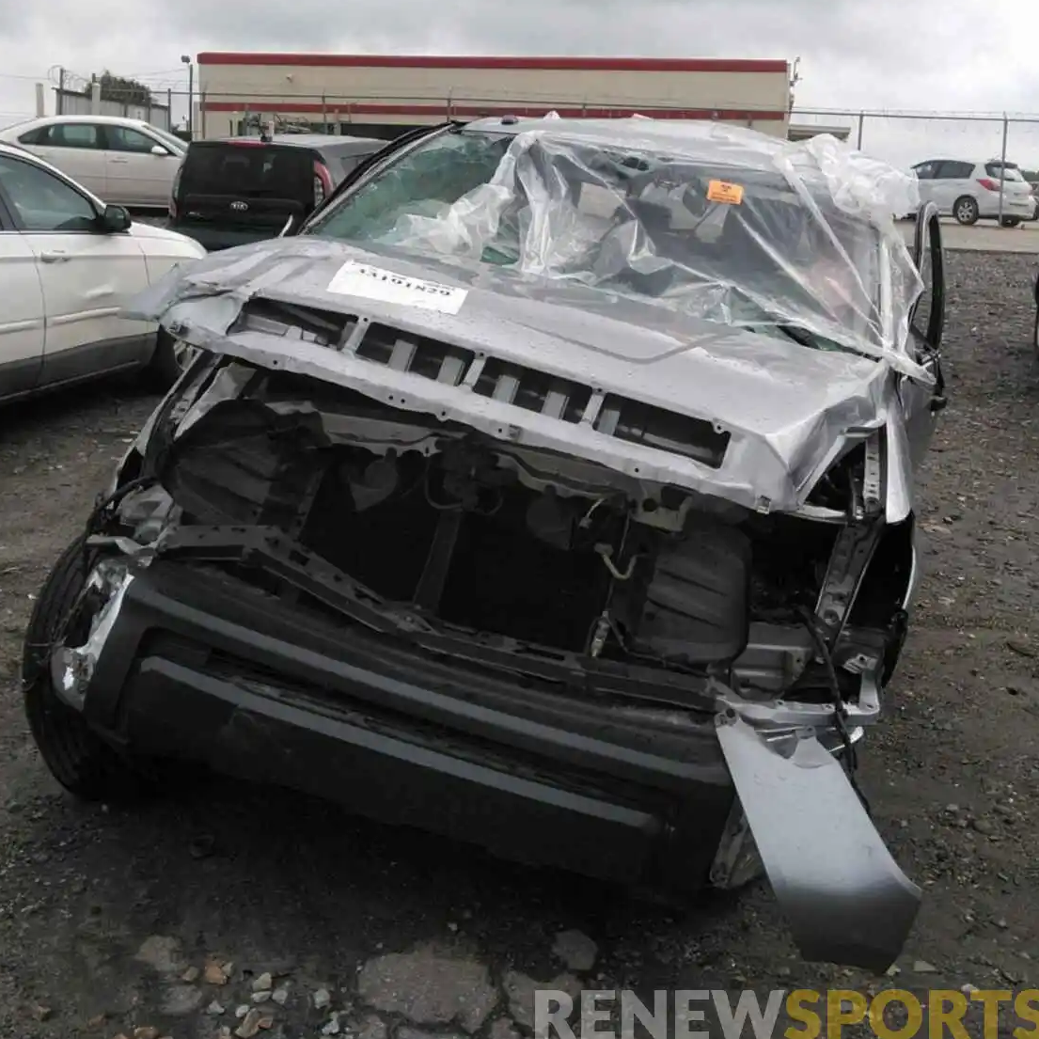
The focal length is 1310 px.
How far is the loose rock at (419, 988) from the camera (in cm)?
274.6
